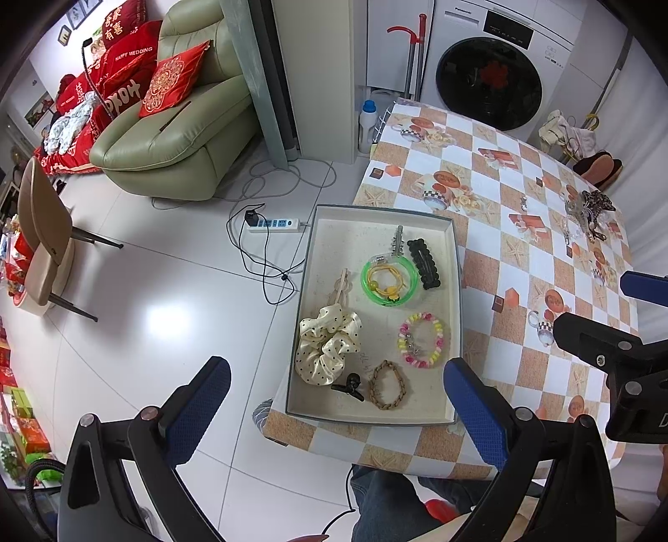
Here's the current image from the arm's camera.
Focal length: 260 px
The surface at (292, 249) and the surface at (244, 372): which one is nearer to the camera? Reply in plain English.
It looks like the surface at (244, 372) is nearer.
Which of the two, the surface at (274, 138) or the surface at (415, 382), is further from the camera? Reply in plain English.
That's the surface at (274, 138).
Where along the depth axis is the surface at (120, 318), counting from the camera? In millimetres, please. Reply in plain English.
It's 934 mm away.
